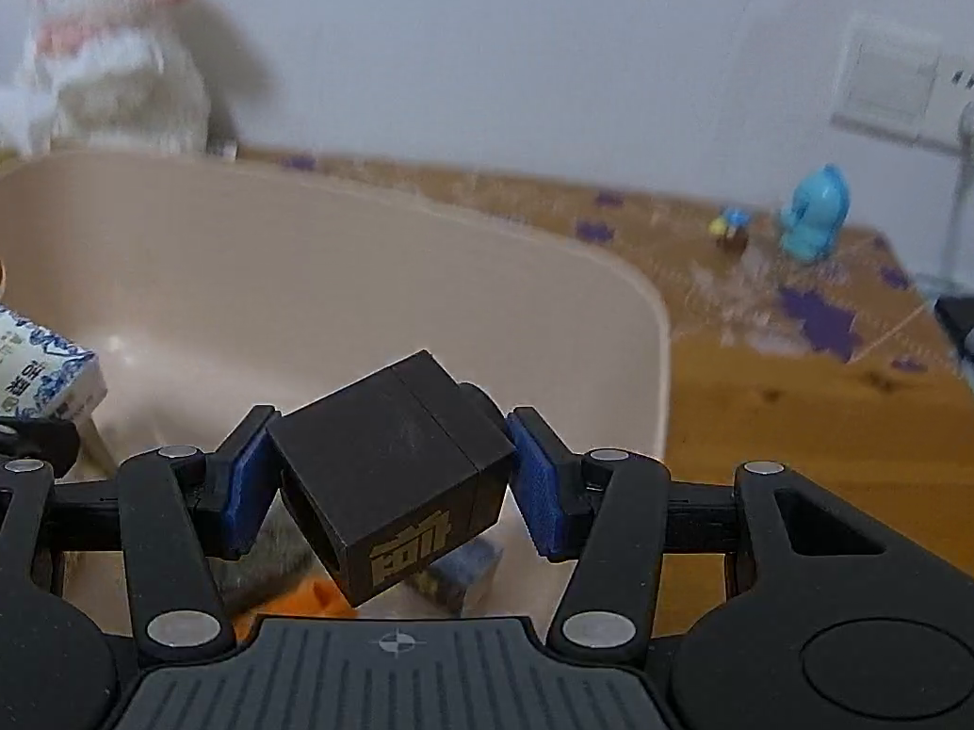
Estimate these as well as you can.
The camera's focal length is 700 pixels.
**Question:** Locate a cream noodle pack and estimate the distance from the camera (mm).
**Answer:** no cream noodle pack in view

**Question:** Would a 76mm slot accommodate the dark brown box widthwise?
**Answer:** yes

